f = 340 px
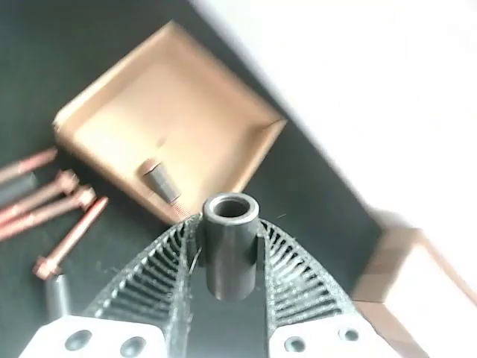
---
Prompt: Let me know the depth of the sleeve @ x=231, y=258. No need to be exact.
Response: Approx. 0.12 m.

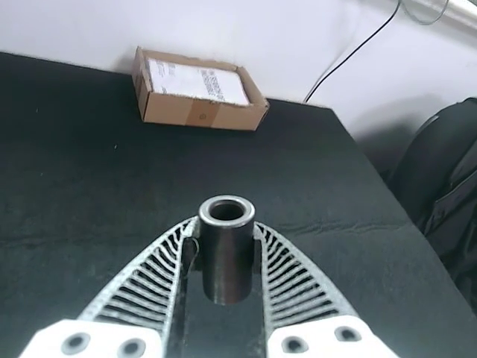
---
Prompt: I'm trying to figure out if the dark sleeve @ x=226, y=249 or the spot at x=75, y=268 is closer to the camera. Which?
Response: The dark sleeve @ x=226, y=249.

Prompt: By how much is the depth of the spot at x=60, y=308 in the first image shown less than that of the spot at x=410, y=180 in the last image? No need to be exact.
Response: 0.50 m.

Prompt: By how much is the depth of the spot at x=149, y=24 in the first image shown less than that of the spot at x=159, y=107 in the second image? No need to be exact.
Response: 0.09 m.

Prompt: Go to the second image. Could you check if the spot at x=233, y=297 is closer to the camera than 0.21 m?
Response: Yes.

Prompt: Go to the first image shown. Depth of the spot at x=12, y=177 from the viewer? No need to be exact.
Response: Approx. 0.27 m.

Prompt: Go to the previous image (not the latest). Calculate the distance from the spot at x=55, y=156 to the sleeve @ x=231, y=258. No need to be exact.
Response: Approx. 0.24 m.

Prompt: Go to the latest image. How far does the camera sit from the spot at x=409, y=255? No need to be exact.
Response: Approx. 0.49 m.

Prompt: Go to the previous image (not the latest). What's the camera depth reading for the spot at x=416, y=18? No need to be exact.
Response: Approx. 0.30 m.

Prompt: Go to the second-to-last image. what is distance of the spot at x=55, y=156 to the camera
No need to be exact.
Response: Approx. 0.29 m.

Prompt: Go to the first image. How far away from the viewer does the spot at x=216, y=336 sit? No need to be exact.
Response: Approx. 0.32 m.

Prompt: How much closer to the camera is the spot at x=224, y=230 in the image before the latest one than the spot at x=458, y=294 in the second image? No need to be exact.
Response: 0.36 m.

